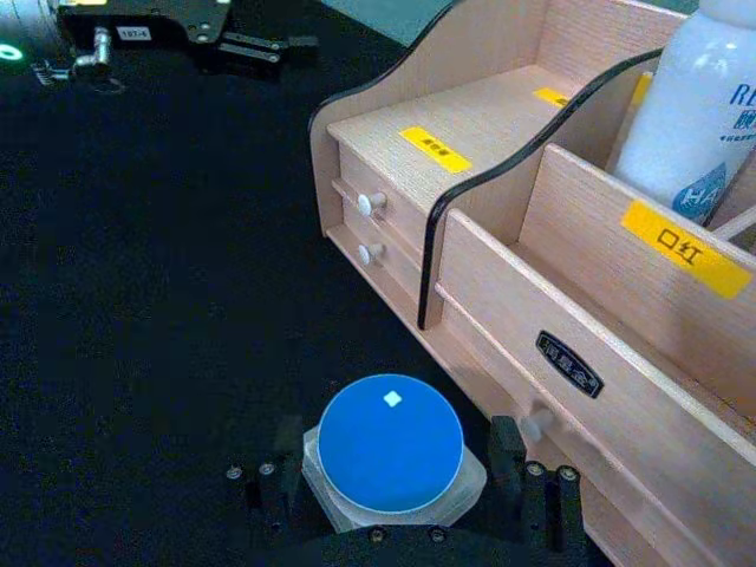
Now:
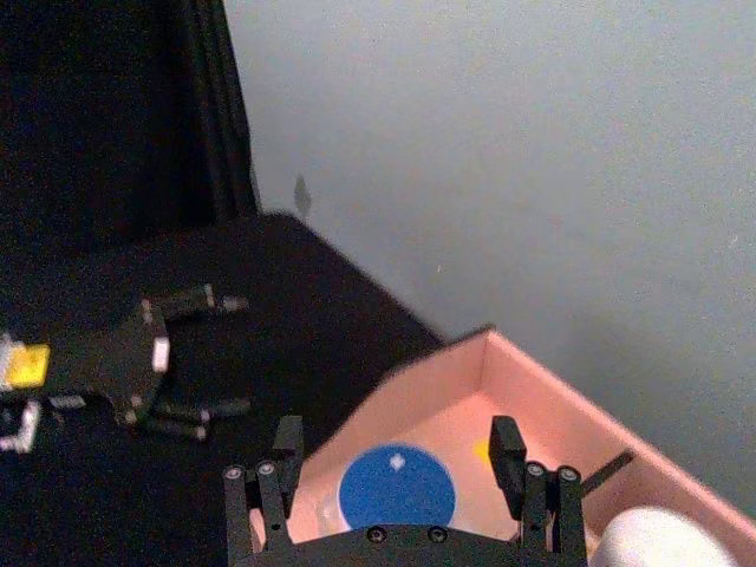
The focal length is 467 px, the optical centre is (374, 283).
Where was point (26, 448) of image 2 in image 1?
[103, 61]
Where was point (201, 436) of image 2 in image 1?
[274, 61]
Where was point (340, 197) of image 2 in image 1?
out of view
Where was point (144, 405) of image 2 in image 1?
[213, 33]
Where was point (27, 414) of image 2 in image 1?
[100, 35]
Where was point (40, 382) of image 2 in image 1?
[105, 3]
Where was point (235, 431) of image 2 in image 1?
[281, 144]
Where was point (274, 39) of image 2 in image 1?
out of view
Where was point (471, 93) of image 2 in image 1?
out of view
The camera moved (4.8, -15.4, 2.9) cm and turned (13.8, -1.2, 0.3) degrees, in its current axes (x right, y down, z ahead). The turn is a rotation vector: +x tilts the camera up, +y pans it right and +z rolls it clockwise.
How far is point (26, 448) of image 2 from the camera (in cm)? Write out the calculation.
In image 1: (103, 61)
Lens distortion: small
Corrected for the turn = (103, 61) rotated by (-13.8, 1.2, -0.3) degrees = (135, 190)
Disparity in y = 190 − 448 = -258 px
Pixels from centre = 190 − 283 = -93 px
Depth = (focal length × move down − pixels from centre × move ahead) / disparity = (467 × (-15.4) − (-93) × 2.9) / (-258) = (-7191.8 − (-269.7)) / (-258) = -6922.1 / (-258) = 26.8 cm
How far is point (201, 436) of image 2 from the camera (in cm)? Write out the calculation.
In image 1: (274, 61)
Lens distortion: small
Corrected for the turn = (274, 61) rotated by (-13.8, 1.2, -0.3) degrees = (291, 188)
Disparity in y = 188 − 436 = -248 px
Pixels from centre = 188 − 283 = -95 px
Depth = (focal length × move down − pixels from centre × move ahead) / disparity = (467 × (-15.4) − (-95) × 2.9) / (-248) = (-7191.8 − (-275.5)) / (-248) = -6916.3 / (-248) = 27.9 cm
